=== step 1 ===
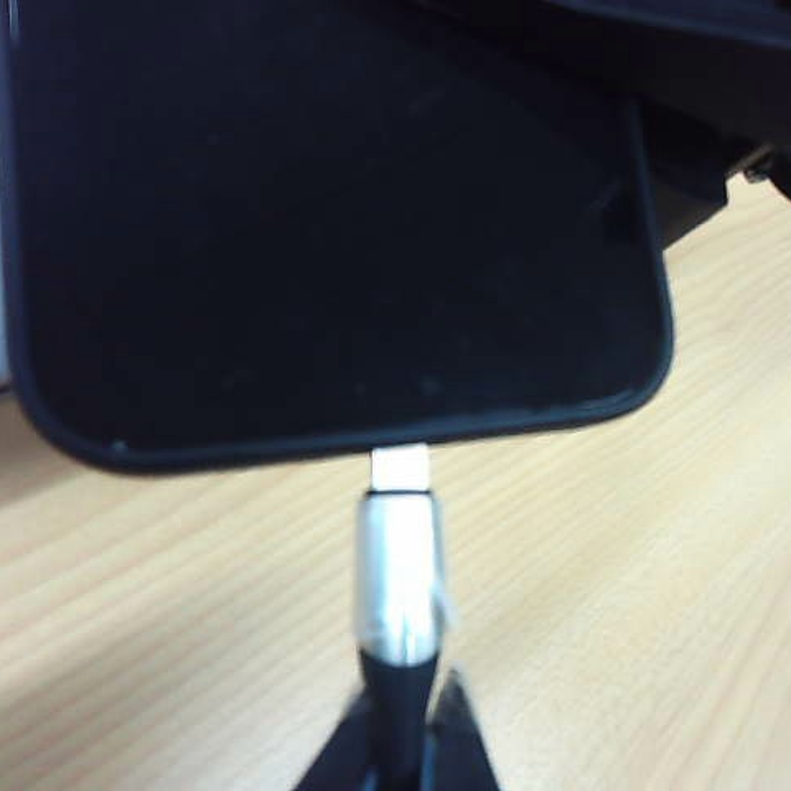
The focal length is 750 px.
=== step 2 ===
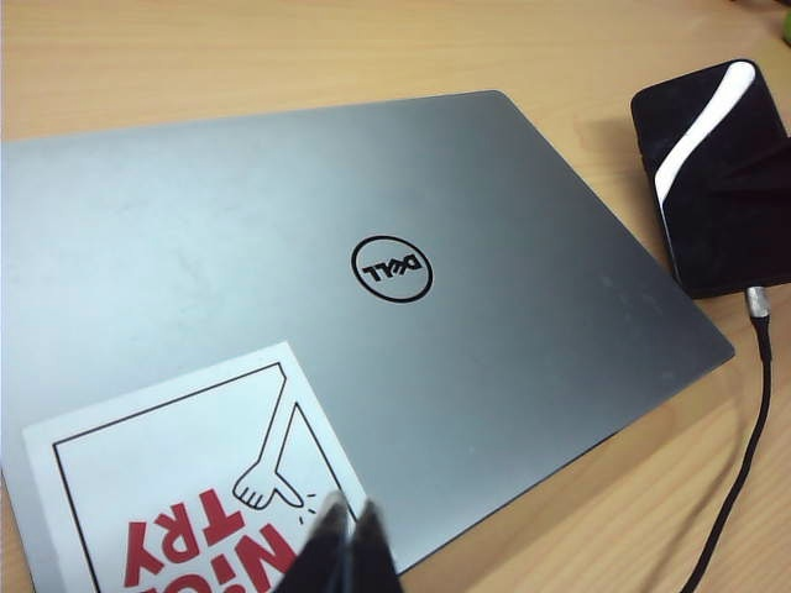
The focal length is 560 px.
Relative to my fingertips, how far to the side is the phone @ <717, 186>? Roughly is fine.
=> Should be 0.20 m right.
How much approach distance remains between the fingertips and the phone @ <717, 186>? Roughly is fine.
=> That'd be 0.28 m.
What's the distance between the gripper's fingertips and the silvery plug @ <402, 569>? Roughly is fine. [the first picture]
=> Around 0.02 m, I'd say.
